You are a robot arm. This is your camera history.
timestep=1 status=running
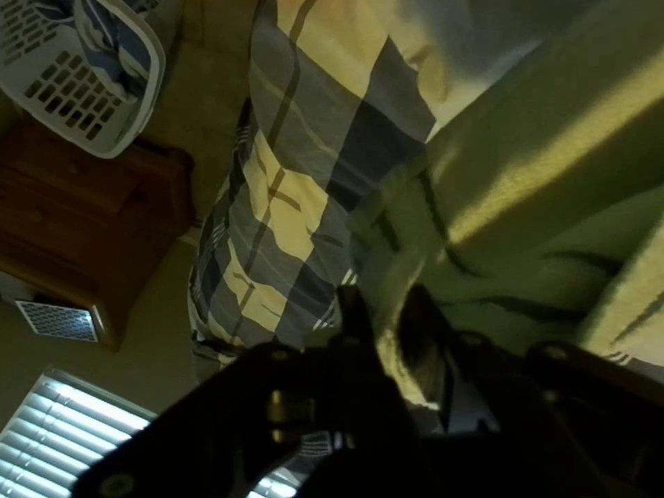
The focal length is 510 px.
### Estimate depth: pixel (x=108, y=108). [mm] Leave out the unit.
1402

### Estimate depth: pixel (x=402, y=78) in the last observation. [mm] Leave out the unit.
357

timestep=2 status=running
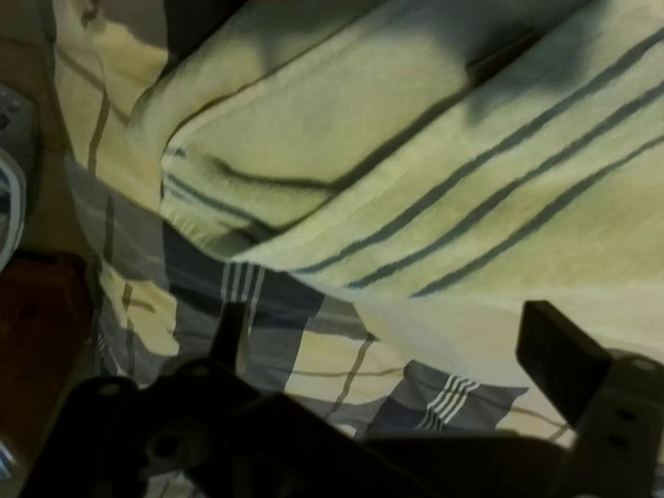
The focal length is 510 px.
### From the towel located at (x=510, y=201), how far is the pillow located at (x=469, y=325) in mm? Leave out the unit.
145

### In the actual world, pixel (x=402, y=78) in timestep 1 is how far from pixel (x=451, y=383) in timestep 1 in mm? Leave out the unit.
276

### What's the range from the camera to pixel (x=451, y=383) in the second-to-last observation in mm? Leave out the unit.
127

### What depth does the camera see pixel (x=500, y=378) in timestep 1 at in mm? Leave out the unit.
106

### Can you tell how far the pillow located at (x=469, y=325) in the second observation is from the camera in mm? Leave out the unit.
429

